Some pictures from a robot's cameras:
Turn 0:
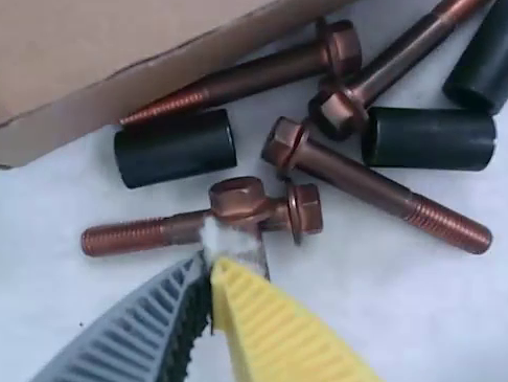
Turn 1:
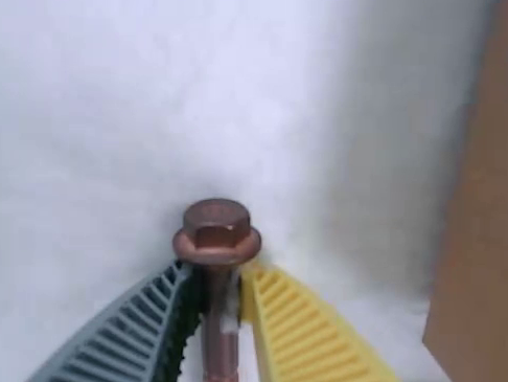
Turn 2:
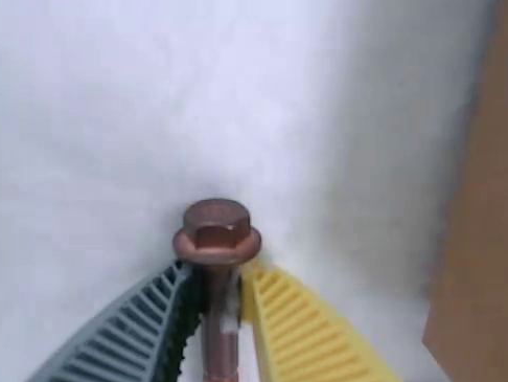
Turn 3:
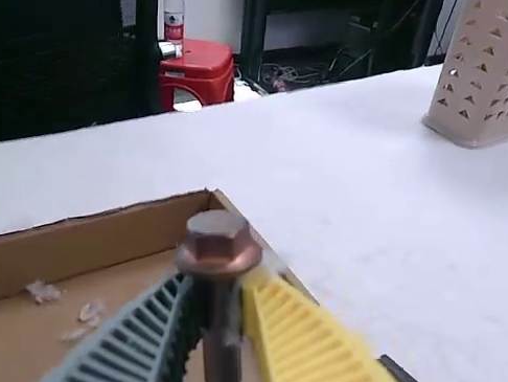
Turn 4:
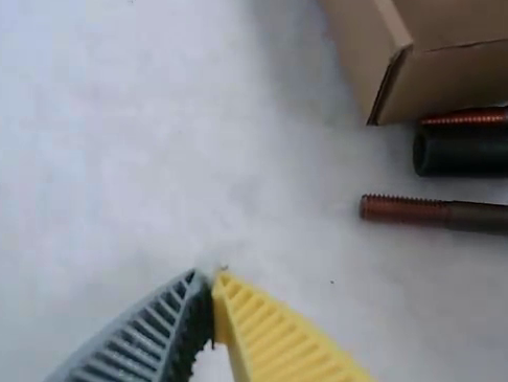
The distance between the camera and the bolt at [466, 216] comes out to 16.0 centimetres.
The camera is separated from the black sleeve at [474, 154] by 16.2 centimetres.
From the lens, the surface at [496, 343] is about 15.4 centimetres away.
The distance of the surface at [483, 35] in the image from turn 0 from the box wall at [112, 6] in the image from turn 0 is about 12.0 centimetres.
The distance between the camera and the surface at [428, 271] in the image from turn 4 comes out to 16.3 centimetres.
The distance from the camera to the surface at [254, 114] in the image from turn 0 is 16.1 centimetres.
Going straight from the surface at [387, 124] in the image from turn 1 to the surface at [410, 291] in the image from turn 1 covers 5.0 centimetres.
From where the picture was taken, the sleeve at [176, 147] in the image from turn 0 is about 14.5 centimetres away.
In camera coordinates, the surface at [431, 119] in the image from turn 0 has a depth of 14.6 centimetres.
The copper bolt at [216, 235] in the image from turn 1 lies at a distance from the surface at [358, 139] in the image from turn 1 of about 4.6 centimetres.
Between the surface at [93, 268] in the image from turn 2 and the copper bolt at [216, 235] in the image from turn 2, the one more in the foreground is the copper bolt at [216, 235] in the image from turn 2.
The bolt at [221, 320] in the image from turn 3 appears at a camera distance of 12.1 centimetres.
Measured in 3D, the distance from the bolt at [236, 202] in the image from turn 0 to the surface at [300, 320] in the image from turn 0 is 4.8 centimetres.
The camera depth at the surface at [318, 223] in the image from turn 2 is 13.9 centimetres.
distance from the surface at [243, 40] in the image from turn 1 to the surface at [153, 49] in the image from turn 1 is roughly 2.3 centimetres
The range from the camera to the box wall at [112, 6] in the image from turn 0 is 15.8 centimetres.
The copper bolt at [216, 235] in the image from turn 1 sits 11.4 centimetres from the camera.
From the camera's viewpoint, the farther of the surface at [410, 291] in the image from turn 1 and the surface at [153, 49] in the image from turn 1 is the surface at [410, 291] in the image from turn 1.
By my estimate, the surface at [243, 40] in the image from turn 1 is 11.7 centimetres from the camera.
